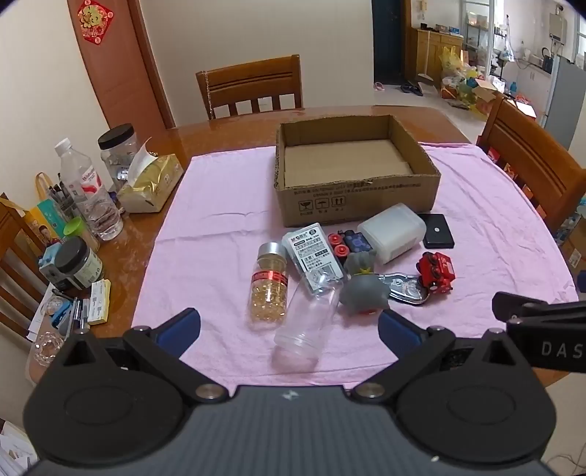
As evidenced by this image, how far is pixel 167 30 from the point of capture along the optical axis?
1.496 metres

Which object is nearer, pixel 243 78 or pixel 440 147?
pixel 440 147

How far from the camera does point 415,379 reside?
0.066m

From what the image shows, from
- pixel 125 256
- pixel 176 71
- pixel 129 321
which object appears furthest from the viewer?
pixel 176 71

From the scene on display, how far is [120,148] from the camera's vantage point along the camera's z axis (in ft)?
1.598

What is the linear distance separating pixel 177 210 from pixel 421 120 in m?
0.675

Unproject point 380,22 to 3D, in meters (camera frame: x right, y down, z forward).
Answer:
(1.301, -3.211, 2.754)

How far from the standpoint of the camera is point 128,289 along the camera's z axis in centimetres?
38.0

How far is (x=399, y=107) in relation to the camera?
2.344 ft

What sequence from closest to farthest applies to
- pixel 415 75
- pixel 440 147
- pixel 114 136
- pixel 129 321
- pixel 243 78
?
pixel 129 321, pixel 114 136, pixel 440 147, pixel 243 78, pixel 415 75

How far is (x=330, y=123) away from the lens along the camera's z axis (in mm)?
534

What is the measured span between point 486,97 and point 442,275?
326.5 centimetres

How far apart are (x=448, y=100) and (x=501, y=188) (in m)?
3.275

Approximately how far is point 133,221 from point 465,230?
61.5 cm

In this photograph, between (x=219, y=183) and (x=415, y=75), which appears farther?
(x=415, y=75)

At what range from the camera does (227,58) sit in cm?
176.5

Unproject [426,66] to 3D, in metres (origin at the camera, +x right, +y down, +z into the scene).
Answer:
(1.891, -2.494, 2.803)

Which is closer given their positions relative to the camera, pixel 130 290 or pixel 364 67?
pixel 130 290

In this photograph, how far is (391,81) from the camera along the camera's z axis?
317.6 cm

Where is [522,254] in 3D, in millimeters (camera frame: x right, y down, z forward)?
(387, 13, 330)

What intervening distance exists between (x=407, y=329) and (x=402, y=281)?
0.245 m

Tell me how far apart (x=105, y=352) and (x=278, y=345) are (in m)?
0.255

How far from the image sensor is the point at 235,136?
0.661 m
